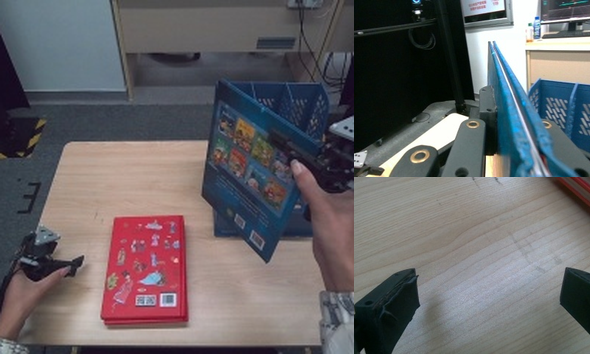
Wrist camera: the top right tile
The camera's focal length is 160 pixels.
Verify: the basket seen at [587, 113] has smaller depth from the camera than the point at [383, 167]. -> yes
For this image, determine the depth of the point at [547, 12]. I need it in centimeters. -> 161.1 centimeters
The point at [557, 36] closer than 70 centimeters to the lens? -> no
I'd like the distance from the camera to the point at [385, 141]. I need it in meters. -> 1.708 meters
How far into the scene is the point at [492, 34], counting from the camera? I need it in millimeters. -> 1641 millimeters
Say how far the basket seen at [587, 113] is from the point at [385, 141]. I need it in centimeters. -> 185.0 centimeters
